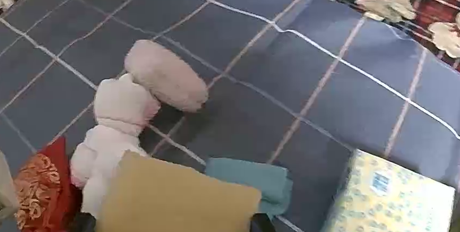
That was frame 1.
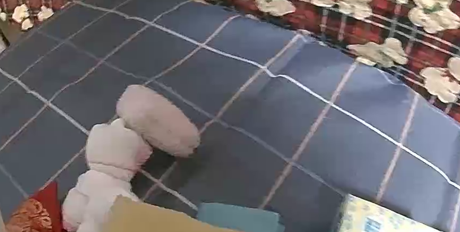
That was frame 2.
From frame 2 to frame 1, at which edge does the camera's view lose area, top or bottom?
top

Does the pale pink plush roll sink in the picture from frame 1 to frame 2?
yes

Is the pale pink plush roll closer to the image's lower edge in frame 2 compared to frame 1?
yes

